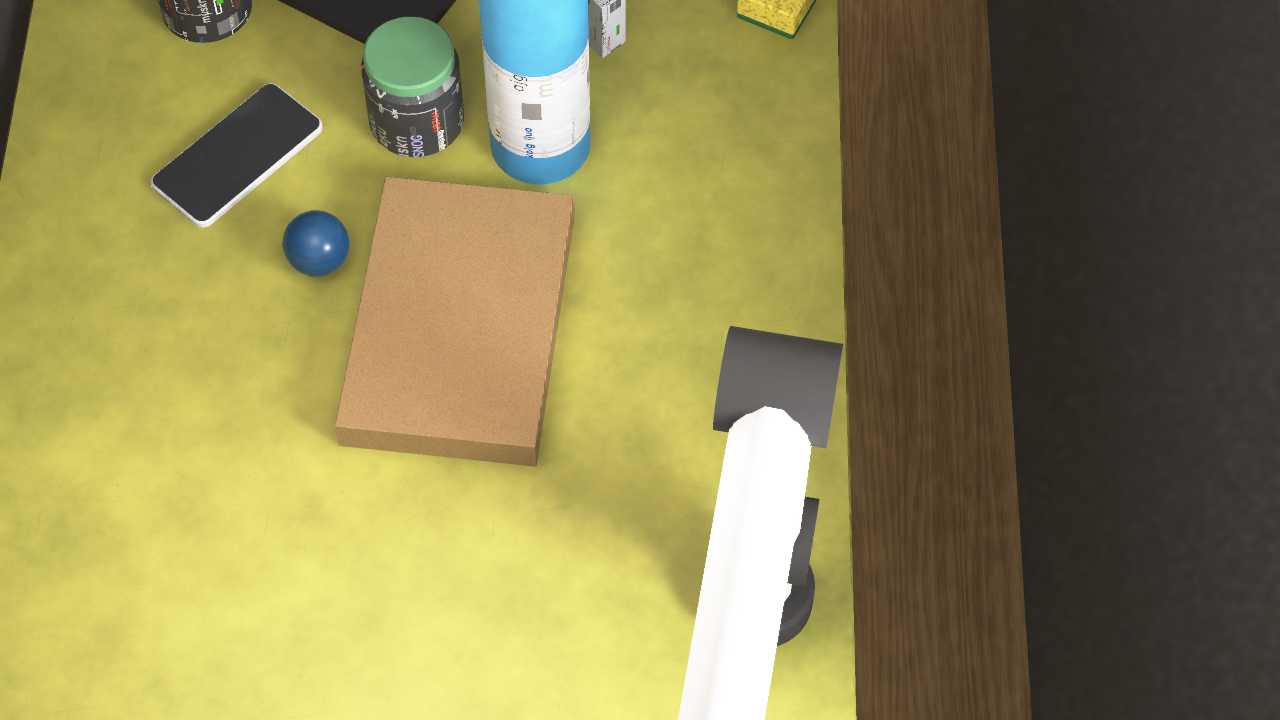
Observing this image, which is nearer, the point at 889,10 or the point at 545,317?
the point at 545,317

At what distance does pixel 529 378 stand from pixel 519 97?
0.768 feet

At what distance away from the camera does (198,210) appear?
2088mm

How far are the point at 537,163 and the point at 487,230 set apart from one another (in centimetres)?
8.2

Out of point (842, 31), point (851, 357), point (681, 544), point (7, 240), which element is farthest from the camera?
point (842, 31)

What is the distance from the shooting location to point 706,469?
1975 millimetres

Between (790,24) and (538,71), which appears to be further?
(790,24)

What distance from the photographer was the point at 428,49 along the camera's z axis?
2059 mm

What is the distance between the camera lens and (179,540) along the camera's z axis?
1.94 meters

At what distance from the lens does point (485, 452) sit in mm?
1963

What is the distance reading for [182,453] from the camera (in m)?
1.98

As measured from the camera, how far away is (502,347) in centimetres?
199.1

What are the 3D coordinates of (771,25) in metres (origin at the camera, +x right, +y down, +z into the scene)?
(0.119, -0.302, 2.191)

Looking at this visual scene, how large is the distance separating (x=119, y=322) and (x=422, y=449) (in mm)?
289

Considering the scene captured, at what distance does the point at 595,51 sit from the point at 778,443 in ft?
2.61

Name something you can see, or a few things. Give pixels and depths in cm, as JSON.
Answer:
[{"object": "jar", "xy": [412, 87], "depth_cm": 204.0}, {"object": "phone", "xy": [236, 155], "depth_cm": 211.7}]

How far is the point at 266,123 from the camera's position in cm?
213.5

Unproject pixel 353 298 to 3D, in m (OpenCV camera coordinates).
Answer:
(-0.242, -0.052, 2.054)
